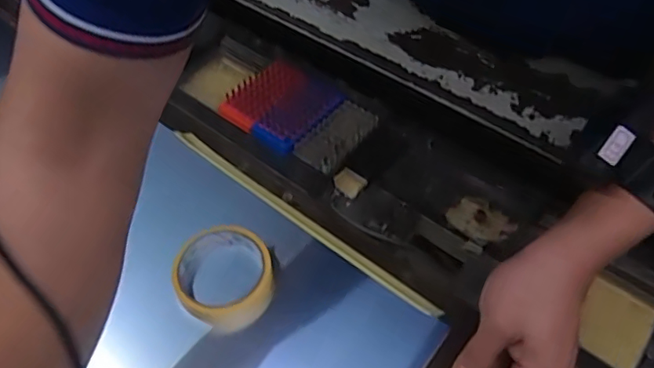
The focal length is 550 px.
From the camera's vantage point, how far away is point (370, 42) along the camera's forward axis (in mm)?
663

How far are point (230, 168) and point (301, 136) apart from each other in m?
0.088

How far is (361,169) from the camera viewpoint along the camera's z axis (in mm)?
631

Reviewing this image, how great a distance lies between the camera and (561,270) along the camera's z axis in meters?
0.403

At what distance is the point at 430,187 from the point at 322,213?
0.126 metres

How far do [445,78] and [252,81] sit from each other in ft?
0.752

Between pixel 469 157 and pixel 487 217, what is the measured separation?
3.52 inches

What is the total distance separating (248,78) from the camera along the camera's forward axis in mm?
661

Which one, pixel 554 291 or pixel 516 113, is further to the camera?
pixel 516 113

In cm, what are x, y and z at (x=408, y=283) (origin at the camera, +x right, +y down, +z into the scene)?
(7.8, 9.5, 53.3)

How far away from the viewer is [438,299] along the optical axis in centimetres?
55.7

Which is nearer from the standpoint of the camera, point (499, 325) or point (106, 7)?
point (106, 7)

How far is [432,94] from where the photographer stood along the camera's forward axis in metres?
0.619

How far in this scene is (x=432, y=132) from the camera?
2.125 feet

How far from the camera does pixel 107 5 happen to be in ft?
0.816

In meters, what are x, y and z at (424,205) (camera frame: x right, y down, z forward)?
(0.105, 0.023, 0.598)

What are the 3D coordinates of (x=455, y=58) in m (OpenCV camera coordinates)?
(0.151, -0.148, 0.652)

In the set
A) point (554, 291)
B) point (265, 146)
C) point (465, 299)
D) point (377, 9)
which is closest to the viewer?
point (554, 291)

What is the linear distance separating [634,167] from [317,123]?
335 millimetres

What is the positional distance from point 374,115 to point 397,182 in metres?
0.086

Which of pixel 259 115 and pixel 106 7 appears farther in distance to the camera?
pixel 259 115

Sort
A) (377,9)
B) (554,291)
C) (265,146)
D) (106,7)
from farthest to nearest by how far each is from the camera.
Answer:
1. (377,9)
2. (265,146)
3. (554,291)
4. (106,7)

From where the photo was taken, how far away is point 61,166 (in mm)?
279
